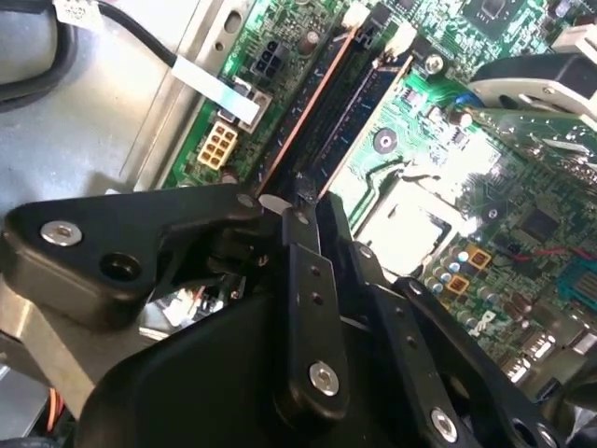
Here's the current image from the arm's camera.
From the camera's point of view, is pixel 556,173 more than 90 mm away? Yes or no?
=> yes
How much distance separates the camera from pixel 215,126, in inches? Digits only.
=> 6.0
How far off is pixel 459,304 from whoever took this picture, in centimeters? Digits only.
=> 21.9
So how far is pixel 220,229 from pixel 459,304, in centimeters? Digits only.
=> 17.4
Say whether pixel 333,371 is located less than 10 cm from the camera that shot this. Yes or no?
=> yes
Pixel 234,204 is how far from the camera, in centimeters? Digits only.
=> 10.7
